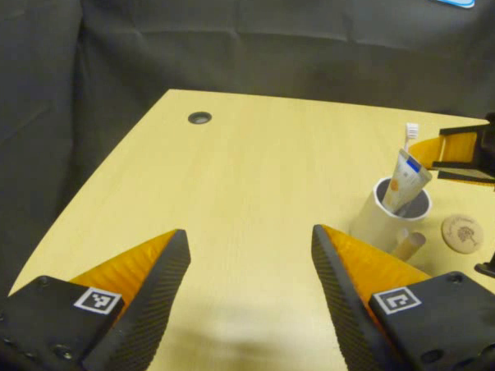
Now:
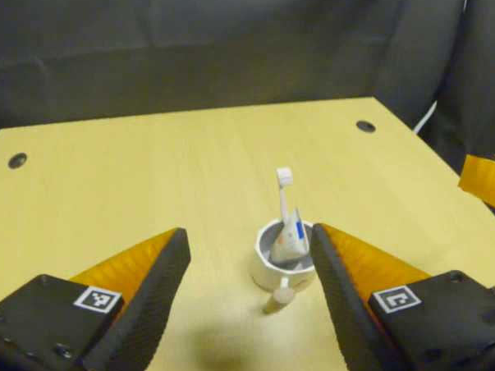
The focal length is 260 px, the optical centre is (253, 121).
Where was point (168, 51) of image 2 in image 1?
[366, 48]
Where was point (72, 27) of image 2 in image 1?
[279, 8]
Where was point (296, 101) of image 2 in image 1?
[452, 114]
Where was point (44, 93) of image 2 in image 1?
[230, 63]
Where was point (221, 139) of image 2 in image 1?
[405, 132]
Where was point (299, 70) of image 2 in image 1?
[459, 87]
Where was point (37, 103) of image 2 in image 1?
[217, 71]
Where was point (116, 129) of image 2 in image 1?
[306, 109]
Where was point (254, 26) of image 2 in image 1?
[434, 41]
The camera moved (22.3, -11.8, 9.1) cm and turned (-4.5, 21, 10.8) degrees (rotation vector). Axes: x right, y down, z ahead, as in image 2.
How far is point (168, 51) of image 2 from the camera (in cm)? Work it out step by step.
Match in image 1: (366, 48)
Lens distortion: too large to triangulate
Depth ≈ 60.6 cm
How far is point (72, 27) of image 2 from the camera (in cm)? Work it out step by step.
Match in image 1: (279, 8)
Lens distortion: too large to triangulate
Depth ≈ 49.8 cm
